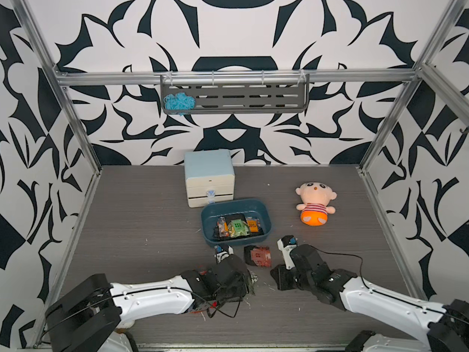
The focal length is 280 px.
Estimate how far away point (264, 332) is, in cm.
81.2
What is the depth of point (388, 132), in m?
1.095
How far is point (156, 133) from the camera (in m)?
1.139
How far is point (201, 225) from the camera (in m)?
0.971
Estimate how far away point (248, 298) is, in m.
0.874
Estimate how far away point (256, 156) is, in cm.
123.0
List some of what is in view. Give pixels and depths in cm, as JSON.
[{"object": "teal plastic storage box", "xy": [245, 206], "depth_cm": 106.1}, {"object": "pink plush doll", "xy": [315, 197], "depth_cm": 102.6}, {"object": "blue white drawer box", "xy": [210, 173], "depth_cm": 98.5}]
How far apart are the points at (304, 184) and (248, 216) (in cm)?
25.0
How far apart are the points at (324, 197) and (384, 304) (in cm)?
54.0
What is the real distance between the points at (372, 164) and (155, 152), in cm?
93.8
